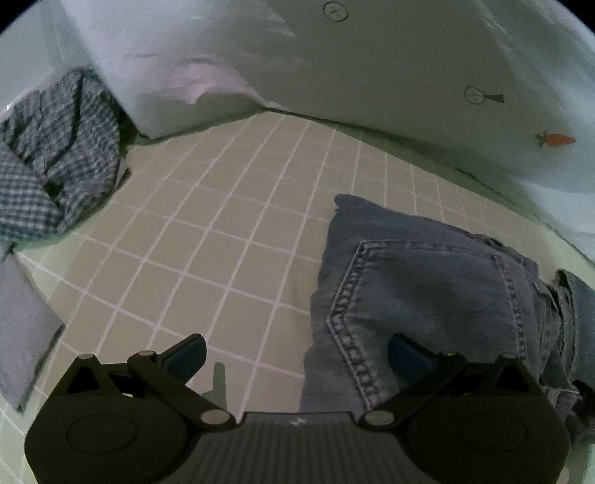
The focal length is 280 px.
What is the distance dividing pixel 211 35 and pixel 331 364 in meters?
0.375

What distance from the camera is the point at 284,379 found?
0.174 m

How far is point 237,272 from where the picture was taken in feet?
0.709

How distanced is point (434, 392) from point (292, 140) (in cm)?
32.7

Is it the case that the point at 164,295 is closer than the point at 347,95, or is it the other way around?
the point at 164,295

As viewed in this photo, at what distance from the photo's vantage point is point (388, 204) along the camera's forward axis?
0.957 ft

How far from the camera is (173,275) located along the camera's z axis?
0.205 meters

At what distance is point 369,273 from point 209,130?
10.90 inches

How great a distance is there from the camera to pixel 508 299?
154mm

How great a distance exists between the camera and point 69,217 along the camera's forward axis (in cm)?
20.4

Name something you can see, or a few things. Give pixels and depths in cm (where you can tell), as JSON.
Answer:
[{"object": "crumpled plaid shirt", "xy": [56, 164]}, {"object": "green checked sheet", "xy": [231, 231], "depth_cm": 23.7}]

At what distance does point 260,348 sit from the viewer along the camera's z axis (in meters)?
0.184

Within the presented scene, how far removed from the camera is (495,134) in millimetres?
296

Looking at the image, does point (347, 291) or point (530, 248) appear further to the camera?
point (530, 248)

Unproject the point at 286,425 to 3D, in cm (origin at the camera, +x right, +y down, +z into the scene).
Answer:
(-0.2, 3.9, 5.3)

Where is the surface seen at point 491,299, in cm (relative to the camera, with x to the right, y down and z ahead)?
(13.8, 3.3, 15.4)

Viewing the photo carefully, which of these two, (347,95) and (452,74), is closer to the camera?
(452,74)

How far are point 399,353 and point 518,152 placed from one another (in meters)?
0.419
